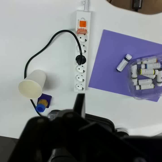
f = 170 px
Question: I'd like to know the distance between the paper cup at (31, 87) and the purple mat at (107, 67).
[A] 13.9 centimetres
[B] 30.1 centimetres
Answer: [B] 30.1 centimetres

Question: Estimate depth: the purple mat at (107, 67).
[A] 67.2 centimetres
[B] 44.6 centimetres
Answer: [A] 67.2 centimetres

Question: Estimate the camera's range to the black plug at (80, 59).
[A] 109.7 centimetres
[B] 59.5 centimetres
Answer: [B] 59.5 centimetres

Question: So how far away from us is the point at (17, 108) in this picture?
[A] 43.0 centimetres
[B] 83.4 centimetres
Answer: [B] 83.4 centimetres

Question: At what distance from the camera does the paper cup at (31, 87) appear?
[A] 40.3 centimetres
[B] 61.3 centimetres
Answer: [B] 61.3 centimetres

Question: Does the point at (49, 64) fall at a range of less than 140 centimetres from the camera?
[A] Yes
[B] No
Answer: [A] Yes

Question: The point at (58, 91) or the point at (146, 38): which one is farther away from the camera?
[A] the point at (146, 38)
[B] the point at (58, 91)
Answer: [B] the point at (58, 91)

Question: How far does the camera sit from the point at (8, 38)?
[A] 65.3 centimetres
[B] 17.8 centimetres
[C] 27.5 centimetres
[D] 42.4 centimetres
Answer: [A] 65.3 centimetres

